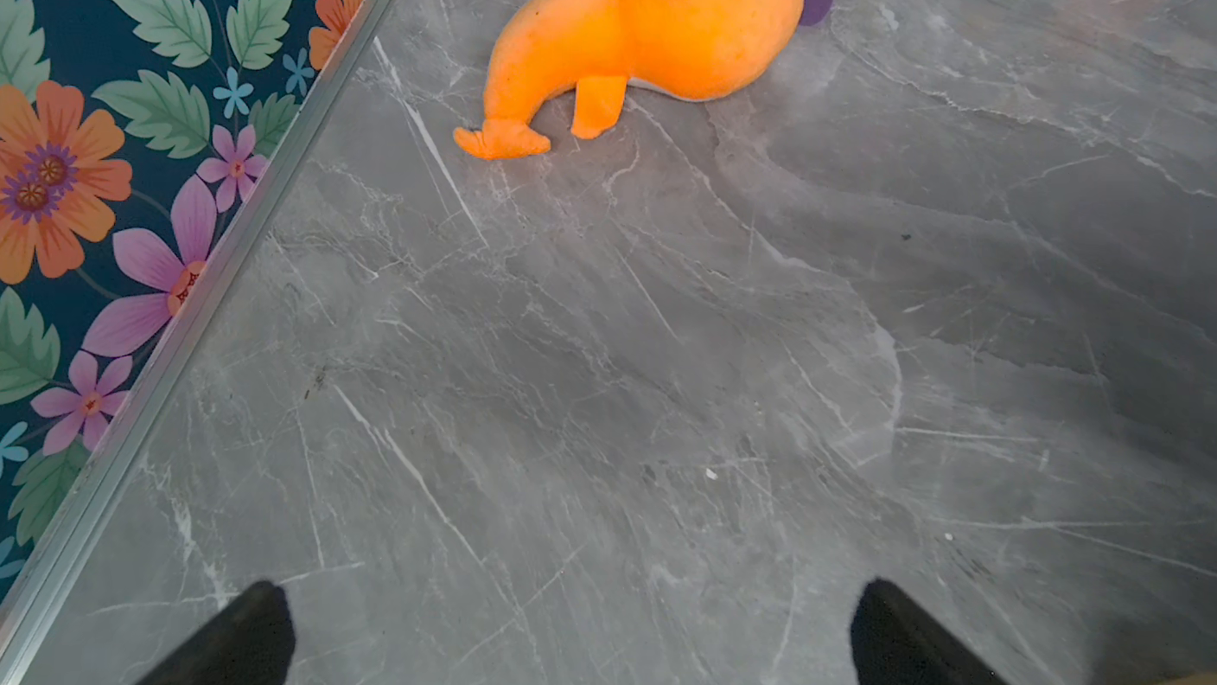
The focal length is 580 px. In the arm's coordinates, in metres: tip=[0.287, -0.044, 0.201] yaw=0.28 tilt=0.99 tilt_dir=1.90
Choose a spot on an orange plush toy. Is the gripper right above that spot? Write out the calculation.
Orange plush toy: pixel (674, 16)
Where the gripper would land: (609, 627)
Error right in the image ≈ 0.045 m
Error up in the image ≈ 0.278 m
Image right, in the arm's axes = (cos(yaw), sin(yaw)) = (cos(0.28), sin(0.28)) = (0.961, 0.276)
Image up, in the arm's axes = (-sin(yaw), cos(yaw)) = (-0.276, 0.961)
Move = error right · image right + error up · image up = 0.045 · (0.961, 0.276) + 0.278 · (-0.276, 0.961) = (-0.033, 0.280) m
Target = tip + move = (0.287, -0.044) + (-0.033, 0.280) = (0.254, 0.236) m
Length of the move = √((-0.033)² + 0.280²) = 0.282 m
Lined up (within 0.02 m)? 0.282 ≥ 0.02, so no
